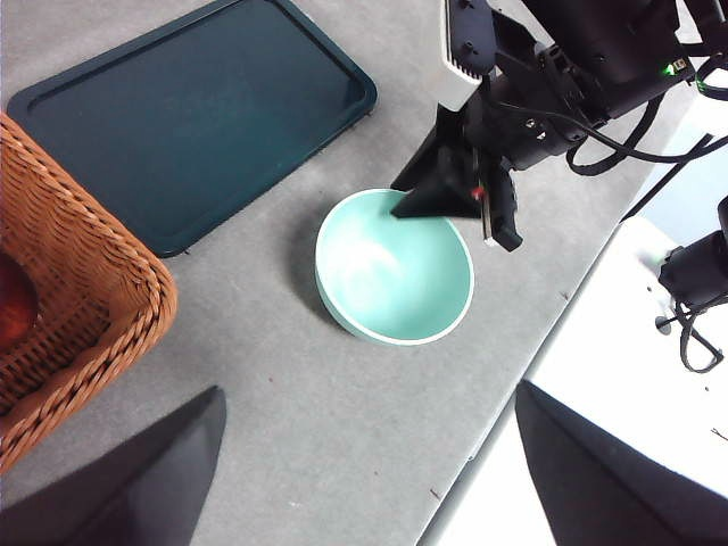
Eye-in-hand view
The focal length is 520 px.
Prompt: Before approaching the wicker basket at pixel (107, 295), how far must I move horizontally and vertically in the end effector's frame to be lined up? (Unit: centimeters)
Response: 16.5 centimeters to the left / 5.4 centimeters down.

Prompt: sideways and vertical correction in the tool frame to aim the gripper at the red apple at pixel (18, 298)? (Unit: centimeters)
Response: 19.2 centimeters to the left / 4.0 centimeters down.

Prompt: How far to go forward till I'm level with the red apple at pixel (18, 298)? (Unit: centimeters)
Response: 15.3 centimeters.

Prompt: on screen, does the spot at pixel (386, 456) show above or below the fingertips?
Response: Below.

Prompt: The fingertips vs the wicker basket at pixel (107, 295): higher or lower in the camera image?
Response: Lower.

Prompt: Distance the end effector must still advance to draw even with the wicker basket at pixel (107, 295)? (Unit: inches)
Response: 7.5 inches.

